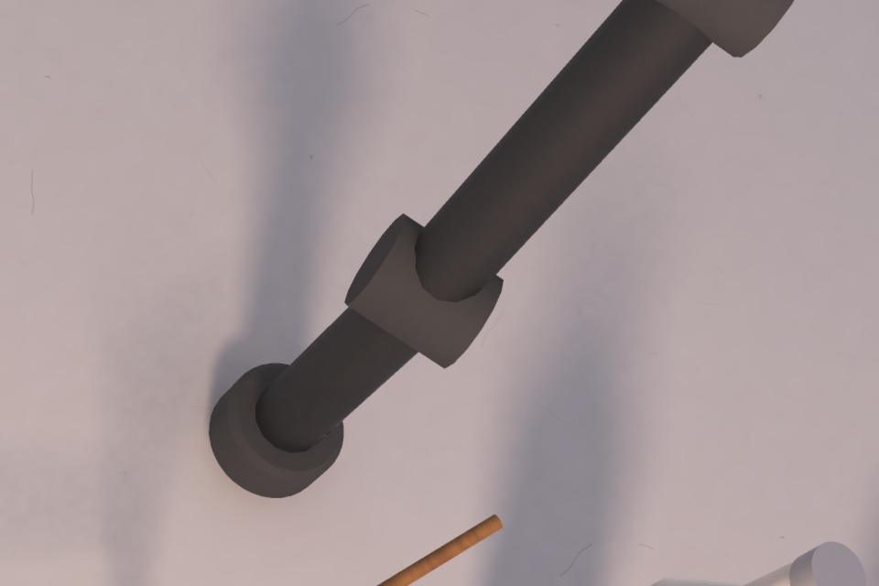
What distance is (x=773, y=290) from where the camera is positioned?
142.4 centimetres

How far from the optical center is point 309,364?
109.1 centimetres

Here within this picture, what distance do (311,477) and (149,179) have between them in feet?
0.69

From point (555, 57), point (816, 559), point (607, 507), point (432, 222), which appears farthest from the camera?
point (555, 57)

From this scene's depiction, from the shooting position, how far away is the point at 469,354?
1.28 metres

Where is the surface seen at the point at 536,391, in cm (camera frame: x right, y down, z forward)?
(6.0, 6.1, 129.0)

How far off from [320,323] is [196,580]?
0.612ft

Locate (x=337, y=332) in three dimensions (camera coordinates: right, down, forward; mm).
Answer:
(-52, 20, 1065)

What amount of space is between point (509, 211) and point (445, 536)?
1.022 feet

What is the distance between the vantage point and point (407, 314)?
1.01 m

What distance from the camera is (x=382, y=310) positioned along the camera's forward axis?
1.01 meters

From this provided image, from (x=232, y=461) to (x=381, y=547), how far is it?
0.344ft

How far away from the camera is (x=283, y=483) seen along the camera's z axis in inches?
45.18

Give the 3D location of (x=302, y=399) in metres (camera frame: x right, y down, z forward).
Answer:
(-0.072, 0.056, 1.103)

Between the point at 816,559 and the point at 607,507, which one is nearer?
the point at 816,559

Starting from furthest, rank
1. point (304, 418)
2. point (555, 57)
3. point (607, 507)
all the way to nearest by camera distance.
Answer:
point (555, 57)
point (607, 507)
point (304, 418)

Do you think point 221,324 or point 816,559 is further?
point 221,324

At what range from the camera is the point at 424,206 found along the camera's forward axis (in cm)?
131.3

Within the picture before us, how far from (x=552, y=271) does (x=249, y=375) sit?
0.857 ft

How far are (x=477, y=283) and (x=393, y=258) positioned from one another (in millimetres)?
42

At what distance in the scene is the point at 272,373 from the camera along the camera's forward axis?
3.818 ft

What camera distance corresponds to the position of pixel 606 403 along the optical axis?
1313mm
